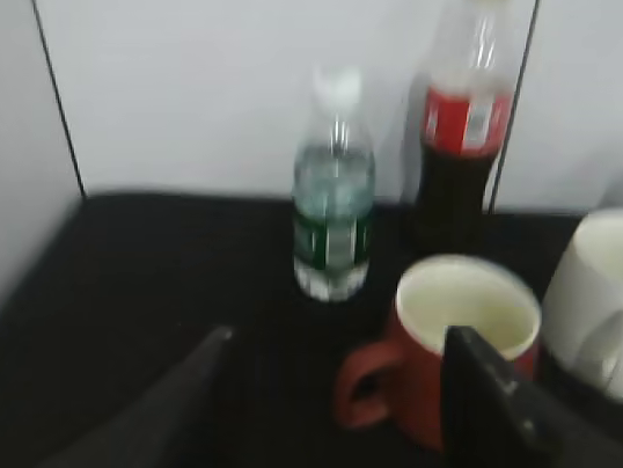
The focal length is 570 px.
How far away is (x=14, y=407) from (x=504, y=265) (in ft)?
1.186

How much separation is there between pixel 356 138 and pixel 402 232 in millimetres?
147

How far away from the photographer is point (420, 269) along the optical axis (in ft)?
1.115

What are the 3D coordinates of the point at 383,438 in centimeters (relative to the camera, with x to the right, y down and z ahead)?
(4.2, 11.9, 33.6)

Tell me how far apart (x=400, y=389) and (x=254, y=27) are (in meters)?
0.304

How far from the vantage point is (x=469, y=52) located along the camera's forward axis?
37.7 centimetres

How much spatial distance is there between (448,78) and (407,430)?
9.00 inches

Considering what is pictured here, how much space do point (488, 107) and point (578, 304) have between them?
0.459 feet

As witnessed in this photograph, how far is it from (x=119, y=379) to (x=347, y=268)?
0.168m

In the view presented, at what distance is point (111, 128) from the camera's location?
0.521 m

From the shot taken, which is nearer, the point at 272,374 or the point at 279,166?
the point at 272,374

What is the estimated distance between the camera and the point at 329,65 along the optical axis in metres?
0.472

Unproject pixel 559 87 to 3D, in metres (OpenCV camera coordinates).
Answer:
(0.207, -0.122, 0.467)

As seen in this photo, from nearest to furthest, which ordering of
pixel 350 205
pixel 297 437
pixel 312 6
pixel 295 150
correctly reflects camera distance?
1. pixel 297 437
2. pixel 350 205
3. pixel 312 6
4. pixel 295 150

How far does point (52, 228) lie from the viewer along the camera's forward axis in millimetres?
516

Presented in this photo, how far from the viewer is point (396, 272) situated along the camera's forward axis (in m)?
0.455

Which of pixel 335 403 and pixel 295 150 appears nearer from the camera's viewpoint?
pixel 335 403

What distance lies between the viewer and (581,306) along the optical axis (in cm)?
35.2

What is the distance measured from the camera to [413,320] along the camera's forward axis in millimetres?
335

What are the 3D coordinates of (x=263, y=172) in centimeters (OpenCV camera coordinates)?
(-4.5, -5.8, 53.5)

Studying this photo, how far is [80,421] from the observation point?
1.133 feet

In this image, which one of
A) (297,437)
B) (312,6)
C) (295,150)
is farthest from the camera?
(295,150)

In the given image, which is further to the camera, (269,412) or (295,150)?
(295,150)
